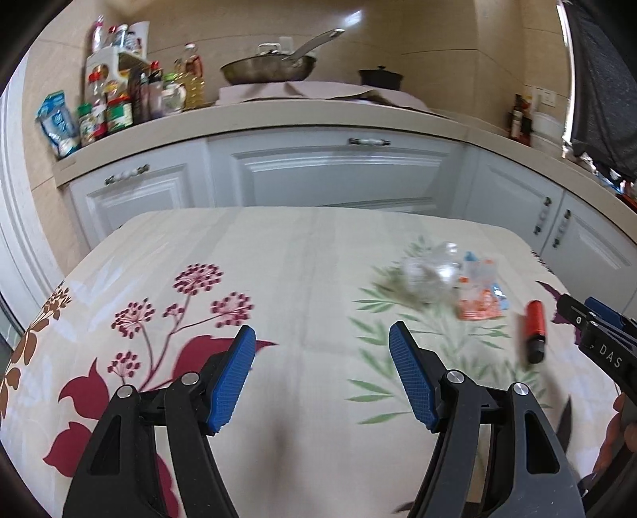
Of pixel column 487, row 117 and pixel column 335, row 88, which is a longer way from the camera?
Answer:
pixel column 487, row 117
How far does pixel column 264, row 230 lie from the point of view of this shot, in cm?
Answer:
32.2 cm
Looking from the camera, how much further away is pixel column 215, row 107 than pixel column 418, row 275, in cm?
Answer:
17.6 cm
